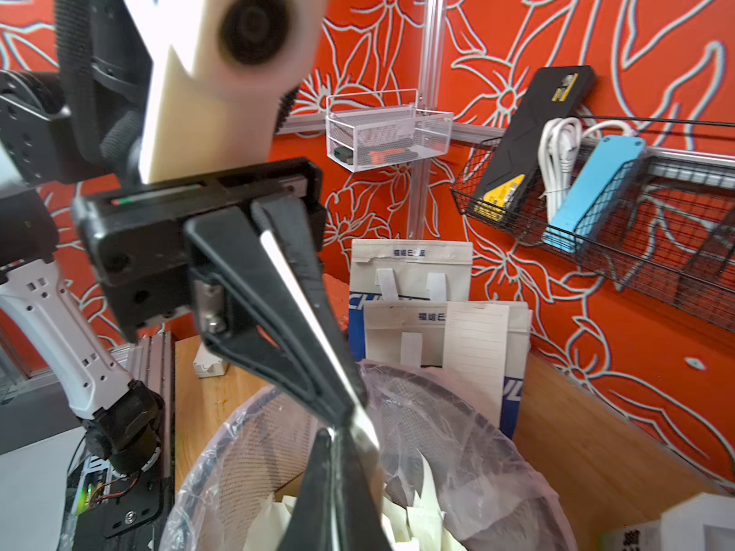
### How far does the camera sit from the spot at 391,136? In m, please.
0.642

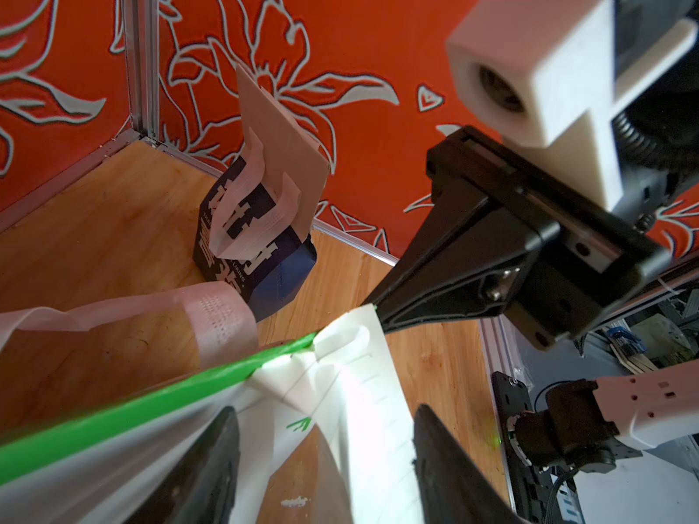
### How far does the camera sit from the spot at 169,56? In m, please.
0.455

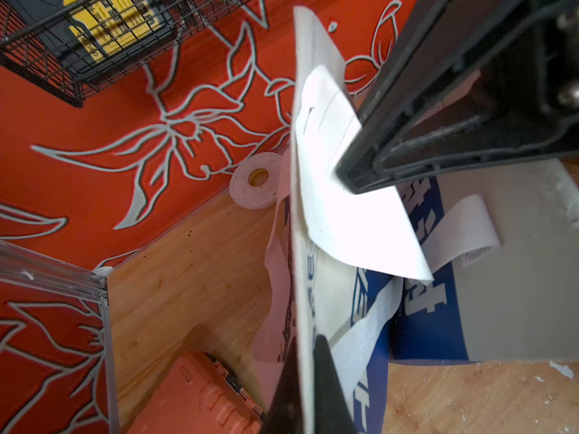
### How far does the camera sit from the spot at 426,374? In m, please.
0.264

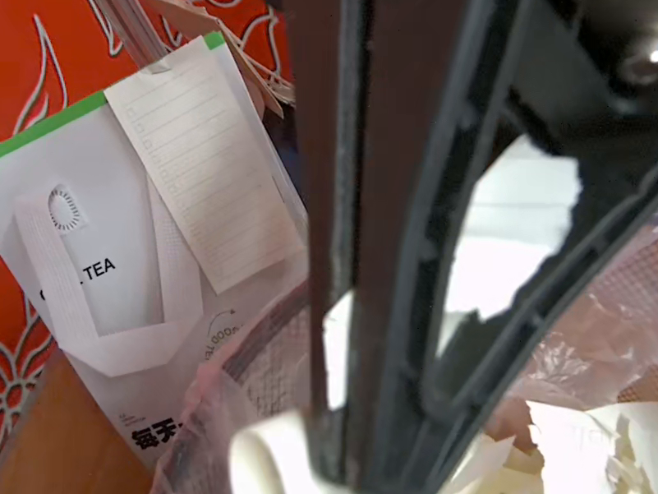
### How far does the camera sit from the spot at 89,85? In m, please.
0.730

